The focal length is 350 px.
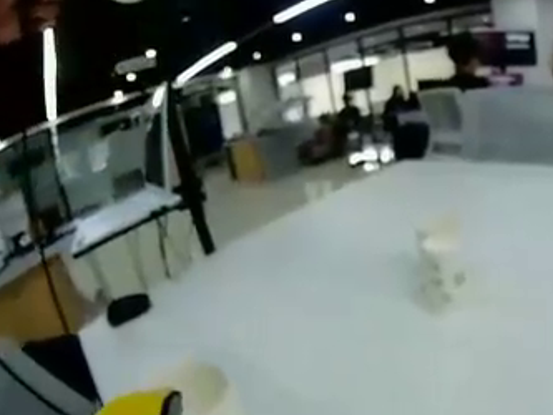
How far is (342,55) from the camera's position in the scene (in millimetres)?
5632

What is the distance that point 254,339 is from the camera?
1.459 feet

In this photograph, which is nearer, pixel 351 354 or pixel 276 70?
pixel 351 354

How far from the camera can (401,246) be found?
0.59 metres

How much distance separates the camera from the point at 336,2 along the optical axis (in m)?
5.29

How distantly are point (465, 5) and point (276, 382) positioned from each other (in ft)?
19.09

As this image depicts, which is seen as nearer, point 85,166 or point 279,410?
point 279,410

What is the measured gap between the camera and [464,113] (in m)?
1.09

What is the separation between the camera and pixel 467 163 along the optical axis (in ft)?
3.53

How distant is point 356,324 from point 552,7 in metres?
5.34

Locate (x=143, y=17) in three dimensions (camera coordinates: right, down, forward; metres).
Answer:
(-1.997, -2.589, 4.139)

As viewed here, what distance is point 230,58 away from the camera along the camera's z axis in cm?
592.6

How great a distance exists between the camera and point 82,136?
560.4 centimetres

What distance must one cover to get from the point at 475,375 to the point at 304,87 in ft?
20.25

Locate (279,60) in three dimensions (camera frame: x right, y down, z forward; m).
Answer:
(-0.061, -2.605, 5.934)

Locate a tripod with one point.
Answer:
(176, 185)

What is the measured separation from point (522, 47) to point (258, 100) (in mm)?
4536

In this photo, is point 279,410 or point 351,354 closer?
point 279,410
